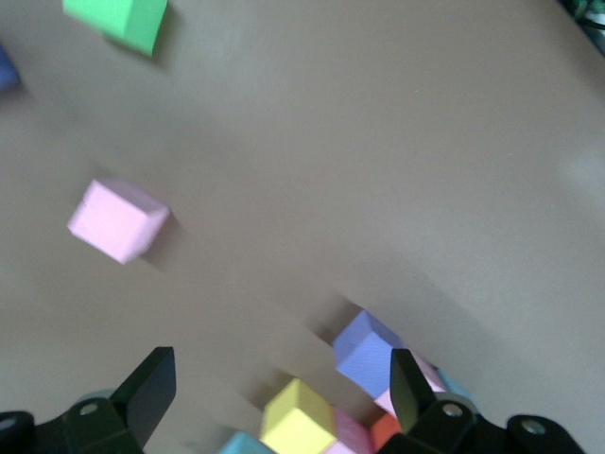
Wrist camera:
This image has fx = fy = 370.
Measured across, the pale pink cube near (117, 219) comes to 8.9 cm.
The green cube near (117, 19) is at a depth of 33.7 cm.
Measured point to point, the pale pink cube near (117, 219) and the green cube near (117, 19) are 18.9 cm apart.
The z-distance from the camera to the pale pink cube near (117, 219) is 37.3 cm.
